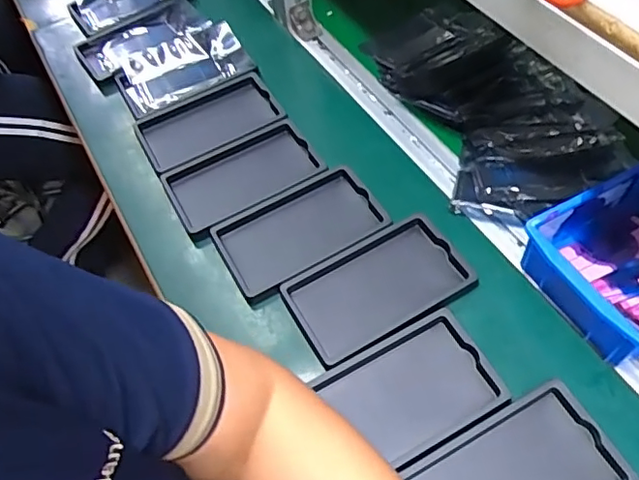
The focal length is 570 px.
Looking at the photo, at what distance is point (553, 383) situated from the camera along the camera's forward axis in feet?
1.475

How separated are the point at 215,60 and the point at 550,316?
48.8cm

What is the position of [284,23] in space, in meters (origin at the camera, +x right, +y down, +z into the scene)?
(-0.047, -0.288, 0.756)

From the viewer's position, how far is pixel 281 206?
58.4 centimetres

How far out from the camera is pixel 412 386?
46.2 cm

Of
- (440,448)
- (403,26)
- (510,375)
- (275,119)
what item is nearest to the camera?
(440,448)

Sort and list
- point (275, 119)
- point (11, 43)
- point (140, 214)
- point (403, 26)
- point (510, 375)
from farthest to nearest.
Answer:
point (11, 43) → point (403, 26) → point (275, 119) → point (140, 214) → point (510, 375)

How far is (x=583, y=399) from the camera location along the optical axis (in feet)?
1.517

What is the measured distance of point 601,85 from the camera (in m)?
0.397

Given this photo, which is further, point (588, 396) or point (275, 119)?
point (275, 119)

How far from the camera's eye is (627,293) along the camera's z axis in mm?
488

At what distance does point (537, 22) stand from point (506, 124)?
20.9 centimetres

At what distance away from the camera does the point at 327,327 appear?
54.5 centimetres

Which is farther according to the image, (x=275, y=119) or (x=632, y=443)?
(x=275, y=119)

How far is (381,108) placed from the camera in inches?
26.13

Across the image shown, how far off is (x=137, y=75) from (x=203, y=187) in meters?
0.199

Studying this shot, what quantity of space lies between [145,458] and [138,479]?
10mm

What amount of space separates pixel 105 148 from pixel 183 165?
0.097 metres

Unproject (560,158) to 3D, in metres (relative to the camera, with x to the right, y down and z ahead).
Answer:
(0.247, -0.084, 0.583)

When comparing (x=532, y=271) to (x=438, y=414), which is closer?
(x=438, y=414)

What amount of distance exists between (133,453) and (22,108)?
0.933 metres

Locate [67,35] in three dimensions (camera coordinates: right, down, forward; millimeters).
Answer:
(-333, -271, 751)

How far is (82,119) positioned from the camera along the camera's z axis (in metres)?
0.658
